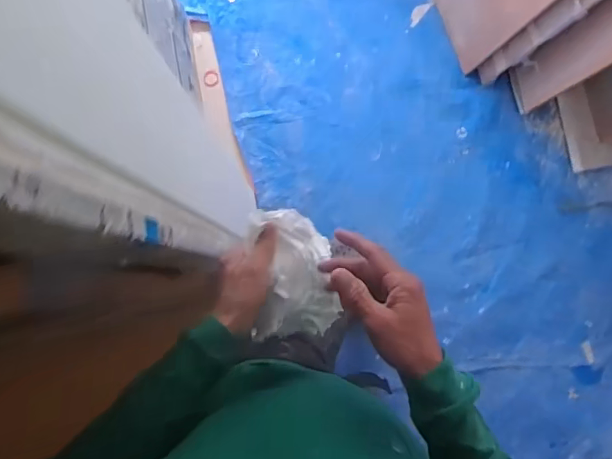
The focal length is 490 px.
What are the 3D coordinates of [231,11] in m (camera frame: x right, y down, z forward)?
(-0.255, -0.740, 1.667)

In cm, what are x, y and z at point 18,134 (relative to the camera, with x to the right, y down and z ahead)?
(-14.6, -4.9, 24.9)

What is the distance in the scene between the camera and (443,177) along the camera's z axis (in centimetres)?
160.0

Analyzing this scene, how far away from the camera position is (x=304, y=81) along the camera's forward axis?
1.646 m

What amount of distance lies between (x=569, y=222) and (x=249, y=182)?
1.016 meters

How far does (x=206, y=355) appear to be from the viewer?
0.534 m

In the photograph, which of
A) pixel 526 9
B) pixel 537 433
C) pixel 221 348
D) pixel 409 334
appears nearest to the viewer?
pixel 409 334

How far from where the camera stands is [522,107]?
1568 millimetres

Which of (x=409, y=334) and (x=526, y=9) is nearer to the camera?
(x=409, y=334)

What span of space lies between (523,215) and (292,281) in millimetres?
1203

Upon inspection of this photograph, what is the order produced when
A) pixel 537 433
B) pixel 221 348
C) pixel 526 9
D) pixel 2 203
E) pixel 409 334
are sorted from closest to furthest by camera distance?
1. pixel 2 203
2. pixel 409 334
3. pixel 221 348
4. pixel 526 9
5. pixel 537 433

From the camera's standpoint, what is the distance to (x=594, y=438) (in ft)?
4.870

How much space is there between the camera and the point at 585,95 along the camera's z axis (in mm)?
1557

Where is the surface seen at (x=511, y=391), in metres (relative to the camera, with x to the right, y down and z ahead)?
(0.640, 0.503, 1.526)

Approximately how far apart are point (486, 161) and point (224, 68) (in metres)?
0.918

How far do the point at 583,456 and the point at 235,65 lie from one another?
1640 mm

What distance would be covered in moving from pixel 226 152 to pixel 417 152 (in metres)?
0.621

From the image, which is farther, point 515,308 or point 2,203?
point 515,308

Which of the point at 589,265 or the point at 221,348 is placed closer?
the point at 221,348

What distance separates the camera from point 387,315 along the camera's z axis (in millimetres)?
432

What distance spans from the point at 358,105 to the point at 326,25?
0.305 m

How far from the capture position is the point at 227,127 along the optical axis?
5.109 ft

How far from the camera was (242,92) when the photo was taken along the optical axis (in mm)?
1628
